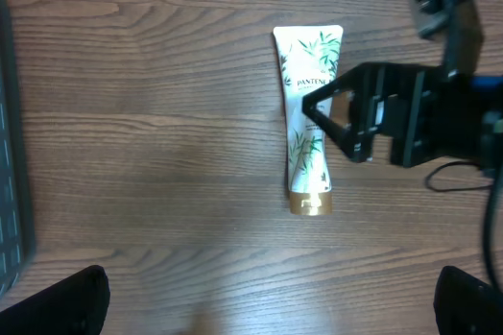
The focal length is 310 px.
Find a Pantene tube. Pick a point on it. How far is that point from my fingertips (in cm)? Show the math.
Where the fingertips would meet: at (262, 284), depth: about 9.5 cm
Pantene tube: at (308, 43), depth: about 34.4 cm
Forward = object depth - fingertip depth = 34.4 - 9.5 = 24.9 cm
Right of the fingertips: about 4.9 cm
Down from the fingertips: about -17.8 cm
Distance = sqrt(forward^2 + right^2 + down^2) = sqrt(24.9^2 + 4.9^2 + (-17.8)^2) = 31.0 cm
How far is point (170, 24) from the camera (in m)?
0.35
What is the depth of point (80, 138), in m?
0.36
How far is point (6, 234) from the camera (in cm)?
30.8
